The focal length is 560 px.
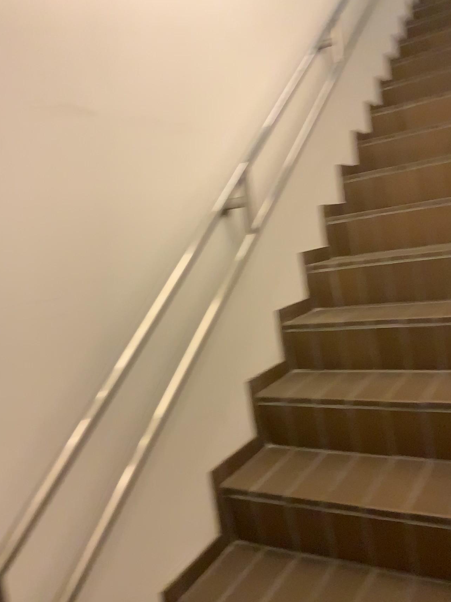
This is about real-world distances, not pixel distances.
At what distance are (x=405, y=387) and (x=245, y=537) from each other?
0.65 metres

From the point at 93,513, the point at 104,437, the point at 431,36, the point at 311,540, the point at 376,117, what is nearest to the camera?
the point at 93,513

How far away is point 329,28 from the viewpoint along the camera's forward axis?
2.77 meters

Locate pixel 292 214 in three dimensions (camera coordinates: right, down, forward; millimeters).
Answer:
(271, -347, 2244)

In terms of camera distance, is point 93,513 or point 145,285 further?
point 145,285

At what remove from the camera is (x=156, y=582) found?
139 centimetres

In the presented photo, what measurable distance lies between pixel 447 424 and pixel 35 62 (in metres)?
1.36

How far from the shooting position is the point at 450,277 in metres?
1.99

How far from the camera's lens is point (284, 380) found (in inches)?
76.0

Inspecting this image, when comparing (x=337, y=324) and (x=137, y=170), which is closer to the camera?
(x=137, y=170)

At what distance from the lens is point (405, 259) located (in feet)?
6.72

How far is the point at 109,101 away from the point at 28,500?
36.4 inches

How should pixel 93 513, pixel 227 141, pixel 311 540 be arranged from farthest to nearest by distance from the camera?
pixel 227 141, pixel 311 540, pixel 93 513

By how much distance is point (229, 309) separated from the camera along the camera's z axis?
1788 millimetres

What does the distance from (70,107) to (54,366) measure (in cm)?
58

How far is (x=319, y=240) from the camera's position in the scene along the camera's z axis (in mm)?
2454

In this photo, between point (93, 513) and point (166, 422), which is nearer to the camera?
point (93, 513)

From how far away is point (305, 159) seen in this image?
241cm

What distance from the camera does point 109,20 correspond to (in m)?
1.38

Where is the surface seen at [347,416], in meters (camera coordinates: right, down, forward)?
(0.37, 0.35, 1.68)

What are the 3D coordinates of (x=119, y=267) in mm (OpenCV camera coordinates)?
(-259, -83, 1365)

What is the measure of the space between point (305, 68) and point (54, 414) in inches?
77.2

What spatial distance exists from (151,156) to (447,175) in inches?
61.3
